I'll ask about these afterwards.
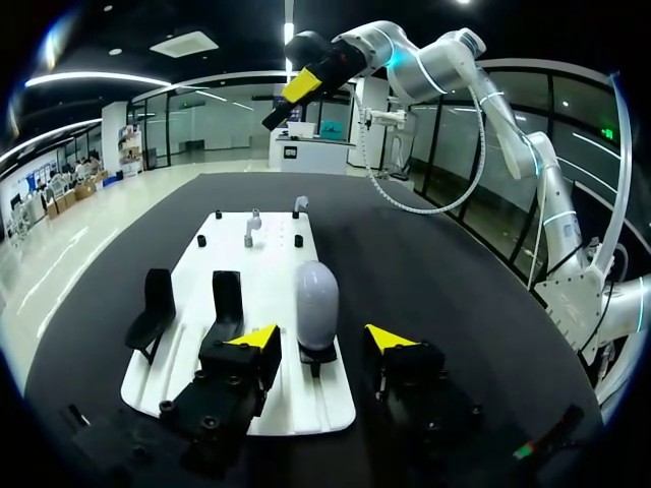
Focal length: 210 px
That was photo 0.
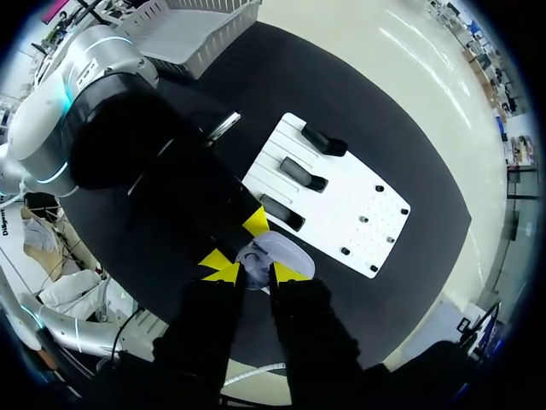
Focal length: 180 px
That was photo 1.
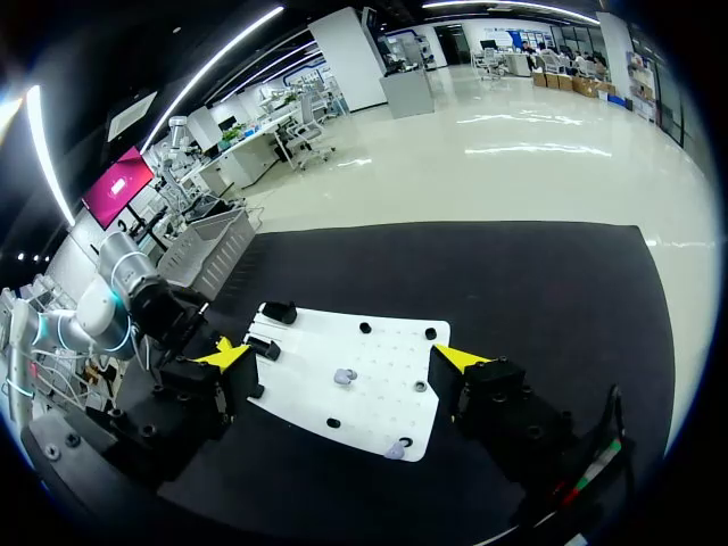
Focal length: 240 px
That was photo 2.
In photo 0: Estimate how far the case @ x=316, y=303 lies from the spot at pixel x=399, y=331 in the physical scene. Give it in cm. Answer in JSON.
{"answer_cm": 10}

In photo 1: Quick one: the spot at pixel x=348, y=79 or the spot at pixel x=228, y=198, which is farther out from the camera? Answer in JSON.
{"answer": "spot at pixel x=348, y=79"}

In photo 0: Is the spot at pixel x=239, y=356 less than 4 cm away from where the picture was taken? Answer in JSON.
{"answer": false}

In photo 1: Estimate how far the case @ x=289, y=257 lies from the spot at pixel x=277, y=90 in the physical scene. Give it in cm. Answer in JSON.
{"answer_cm": 26}

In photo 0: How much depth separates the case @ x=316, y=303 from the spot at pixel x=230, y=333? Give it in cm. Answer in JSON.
{"answer_cm": 2}

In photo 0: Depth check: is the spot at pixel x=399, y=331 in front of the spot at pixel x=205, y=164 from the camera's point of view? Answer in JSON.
{"answer": true}

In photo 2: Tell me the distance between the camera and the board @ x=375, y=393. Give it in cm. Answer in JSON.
{"answer_cm": 23}

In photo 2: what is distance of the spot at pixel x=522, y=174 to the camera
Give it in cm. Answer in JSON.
{"answer_cm": 147}

